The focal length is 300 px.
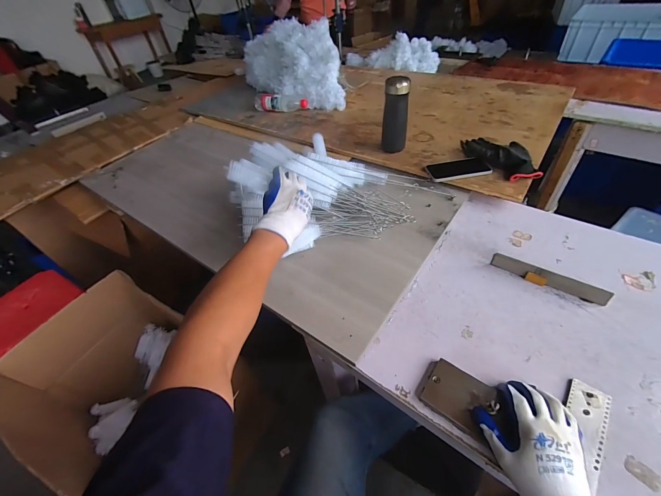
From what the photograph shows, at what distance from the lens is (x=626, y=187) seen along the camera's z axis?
131.1 cm

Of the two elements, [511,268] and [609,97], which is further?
[609,97]

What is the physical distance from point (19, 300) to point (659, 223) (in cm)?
258.2

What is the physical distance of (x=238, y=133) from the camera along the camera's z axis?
3.819 feet

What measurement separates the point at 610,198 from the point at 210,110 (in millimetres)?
1871

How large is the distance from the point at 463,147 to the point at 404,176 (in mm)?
226

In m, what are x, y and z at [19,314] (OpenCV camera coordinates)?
(-1.071, 0.228, 1.022)

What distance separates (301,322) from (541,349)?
0.425m

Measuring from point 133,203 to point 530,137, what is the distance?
4.051 feet

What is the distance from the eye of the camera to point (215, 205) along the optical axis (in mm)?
834

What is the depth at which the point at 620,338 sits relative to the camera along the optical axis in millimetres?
514

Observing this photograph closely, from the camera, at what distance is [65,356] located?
970mm

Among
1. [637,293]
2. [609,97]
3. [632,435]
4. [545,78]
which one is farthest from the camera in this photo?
[545,78]

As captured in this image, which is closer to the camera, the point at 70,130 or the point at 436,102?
the point at 436,102

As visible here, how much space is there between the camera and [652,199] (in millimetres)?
1374

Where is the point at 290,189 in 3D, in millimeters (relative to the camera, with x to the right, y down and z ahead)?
(-71, -106, 532)

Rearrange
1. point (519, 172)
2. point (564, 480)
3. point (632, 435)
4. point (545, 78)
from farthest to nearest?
point (545, 78) → point (519, 172) → point (632, 435) → point (564, 480)

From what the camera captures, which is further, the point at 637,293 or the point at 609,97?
the point at 609,97

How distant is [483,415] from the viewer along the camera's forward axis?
42.7 centimetres

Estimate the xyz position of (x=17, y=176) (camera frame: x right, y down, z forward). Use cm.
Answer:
(-114.1, -26.2, 107.9)

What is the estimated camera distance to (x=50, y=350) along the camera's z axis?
0.919 m

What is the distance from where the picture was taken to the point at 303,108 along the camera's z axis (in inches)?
48.56

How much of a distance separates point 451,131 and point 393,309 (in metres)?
0.708
